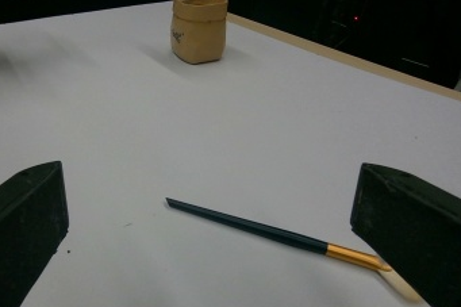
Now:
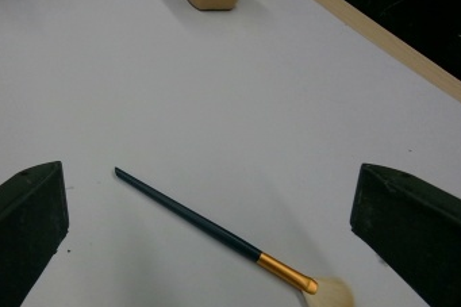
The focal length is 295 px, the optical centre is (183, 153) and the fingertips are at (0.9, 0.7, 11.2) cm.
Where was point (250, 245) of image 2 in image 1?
[315, 240]
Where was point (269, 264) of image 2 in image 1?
[339, 253]
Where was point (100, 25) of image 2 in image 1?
[110, 88]
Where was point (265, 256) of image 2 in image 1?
[333, 246]
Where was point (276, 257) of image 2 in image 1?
[345, 246]
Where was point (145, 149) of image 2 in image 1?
[187, 179]
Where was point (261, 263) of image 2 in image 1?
[331, 253]
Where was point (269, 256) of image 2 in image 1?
[338, 246]
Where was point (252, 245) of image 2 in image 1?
[317, 239]
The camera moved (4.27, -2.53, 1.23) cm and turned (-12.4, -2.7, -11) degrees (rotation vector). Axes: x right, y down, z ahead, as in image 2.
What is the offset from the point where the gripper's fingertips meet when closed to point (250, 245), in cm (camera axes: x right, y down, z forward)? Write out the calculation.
Match in image 1: (315, 240)
Lens distortion: small
Corrected for the turn = (315, 240) rotated by (12.4, 2.7, 11) degrees = (313, 199)
Shift in x = 313 - 250 = 63 px
Pixels from centre = 313 - 183 = 130 px
Depth = (focal length * move right - pixels from centre * move ahead) / shift = (295 * 4.27 - 130 * 1.23) / 63 = (1259.65 - 159.9) / 63 = 1099.75 / 63 = 17.5 cm
Right of the camera = (x - centre x) * depth / focal length = (250 - 183) * 17.5 / 295 = 4.0 cm
Down from the camera = (y - centre y) * depth / focal length = (245 - 153) * 17.5 / 295 = 5.5 cm
From the fingertips = (right, down, depth) - fingertips = (4.0, 5.5, 17.5) - (0.9, 0.7, 11.2) = (3.1, 4.8, 6.3) cm
Would the fingertips close on that exact spot? no
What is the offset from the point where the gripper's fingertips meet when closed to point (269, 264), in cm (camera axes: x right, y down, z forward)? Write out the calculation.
Match in image 1: (339, 253)
Lens distortion: small
Corrected for the turn = (339, 253) rotated by (12.4, 2.7, 11) degrees = (332, 215)
Shift in x = 332 - 269 = 63 px
Pixels from centre = 332 - 183 = 149 px
Depth = (focal length * move right - pixels from centre * move ahead) / shift = (295 * 4.27 - 149 * 1.23) / 63 = (1259.65 - 183.27) / 63 = 1076.38 / 63 = 17.1 cm
Right of the camera = (x - centre x) * depth / focal length = (269 - 183) * 17.1 / 295 = 5.0 cm
Down from the camera = (y - centre y) * depth / focal length = (264 - 153) * 17.1 / 295 = 6.4 cm
From the fingertips = (right, down, depth) - fingertips = (5.0, 6.4, 17.1) - (0.9, 0.7, 11.2) = (4.1, 5.7, 5.9) cm
Would the fingertips close on that exact spot? no
